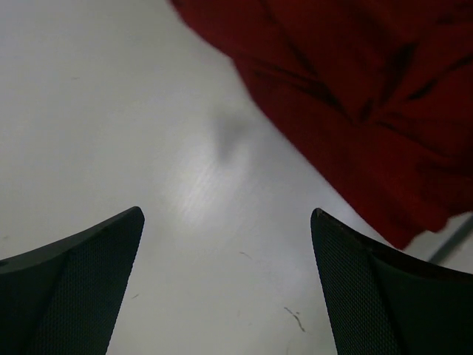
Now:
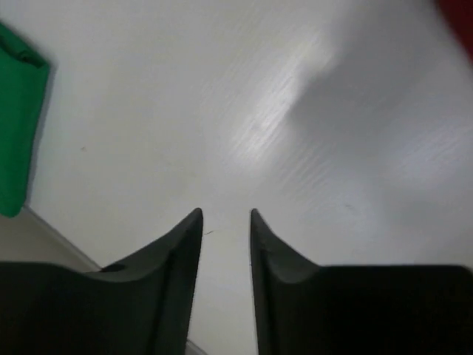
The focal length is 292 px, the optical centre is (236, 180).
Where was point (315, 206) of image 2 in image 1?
[220, 258]
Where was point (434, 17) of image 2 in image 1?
[266, 121]
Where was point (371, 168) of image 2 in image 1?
[253, 222]
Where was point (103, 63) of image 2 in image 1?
[26, 164]
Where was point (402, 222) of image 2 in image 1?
[284, 259]
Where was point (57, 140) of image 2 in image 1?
out of view
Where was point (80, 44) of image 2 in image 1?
[4, 150]
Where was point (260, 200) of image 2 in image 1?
[176, 261]
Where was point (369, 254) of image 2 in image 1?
[268, 289]
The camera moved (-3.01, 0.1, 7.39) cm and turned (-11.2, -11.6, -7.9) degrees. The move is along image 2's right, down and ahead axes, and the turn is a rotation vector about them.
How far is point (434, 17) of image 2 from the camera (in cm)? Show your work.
Same point in image 1: (266, 121)
Lens distortion: small
Corrected for the turn = (266, 121) rotated by (11.2, 11.6, 7.9) degrees = (345, 64)
Shift in x = 345 - 434 = -89 px
Pixels from centre = 345 - 236 = 109 px
Depth = (focal length * move right - pixels from centre * move ahead) / shift = (292 * (-3.01) - 109 * 7.39) / (-89) = (-878.92 - 805.51) / (-89) = -1684.43 / (-89) = 18.9 cm
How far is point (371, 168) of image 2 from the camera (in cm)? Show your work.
Same point in image 1: (253, 222)
Lens distortion: small
Corrected for the turn = (253, 222) rotated by (11.2, 11.6, 7.9) degrees = (311, 171)
Shift in x = 311 - 371 = -60 px
Pixels from centre = 311 - 236 = 75 px
Depth = (focal length * move right - pixels from centre * move ahead) / shift = (292 * (-3.01) - 75 * 7.39) / (-60) = (-878.92 - 554.25) / (-60) = -1433.17 / (-60) = 23.9 cm
